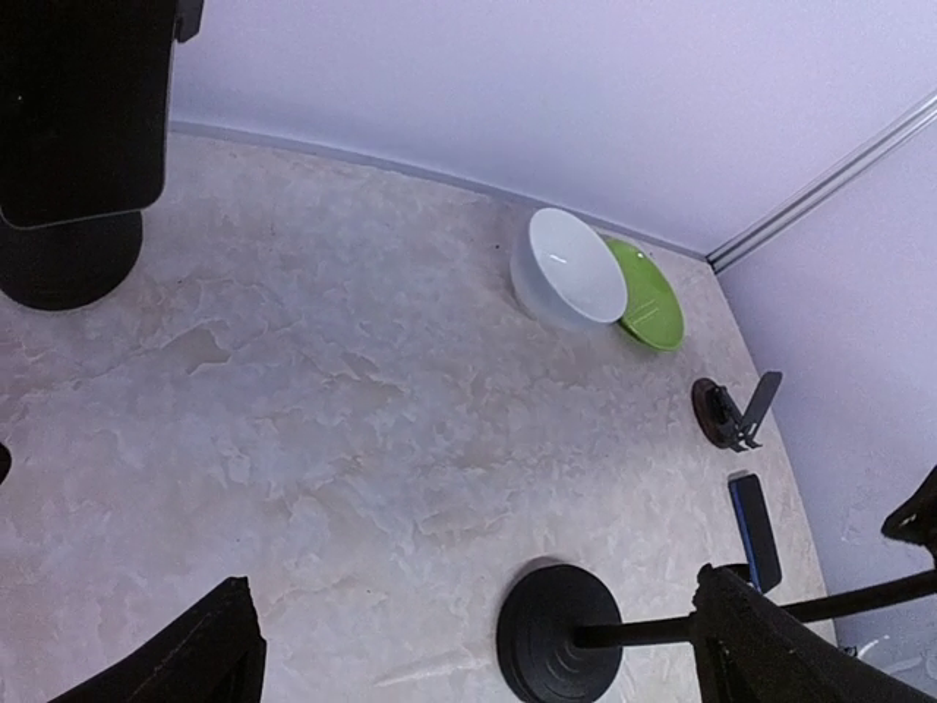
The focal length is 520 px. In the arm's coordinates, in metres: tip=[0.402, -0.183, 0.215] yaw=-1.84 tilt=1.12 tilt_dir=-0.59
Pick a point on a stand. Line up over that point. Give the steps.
Stand: at (60, 267)
Spot straight below the gripper: (266, 622)
Offset right in the picture ≈ -0.171 m
Offset up in the picture ≈ 0.171 m
Picture right, in the arm's axes = (cos(yaw), sin(yaw)) = (cos(-1.84), sin(-1.84)) = (-0.266, -0.964)
Picture up, in the arm's axes = (-sin(yaw), cos(yaw)) = (0.964, -0.266)
Move = offset right × picture right + offset up × picture up = -0.171 × (-0.266, -0.964) + 0.171 × (0.964, -0.266) = (0.210, 0.119) m
Goal = tip + move = (0.402, -0.183) + (0.210, 0.119) = (0.612, -0.064) m
Length of the move = √(0.210² + 0.119²) = 0.241 m
Lined up before the move (within 0.02 m)? 0.241 ≥ 0.02, so no
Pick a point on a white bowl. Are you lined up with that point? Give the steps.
White bowl: at (561, 255)
Spot straight below the gripper: (266, 622)
Offset right in the picture ≈ 0.213 m
Offset up in the picture ≈ 0.330 m
Picture right, in the arm's axes = (cos(yaw), sin(yaw)) = (cos(-1.84), sin(-1.84)) = (-0.266, -0.964)
Picture up, in the arm's axes = (-sin(yaw), cos(yaw)) = (0.964, -0.266)
Move = offset right × picture right + offset up × picture up = 0.213 × (-0.266, -0.964) + 0.330 × (0.964, -0.266) = (0.261, -0.293) m
Goal = tip + move = (0.402, -0.183) + (0.261, -0.293) = (0.663, -0.476) m
Length of the move = √(0.261² + (-0.293)²) = 0.392 m
Lined up (within 0.02 m)? 0.392 ≥ 0.02, so no
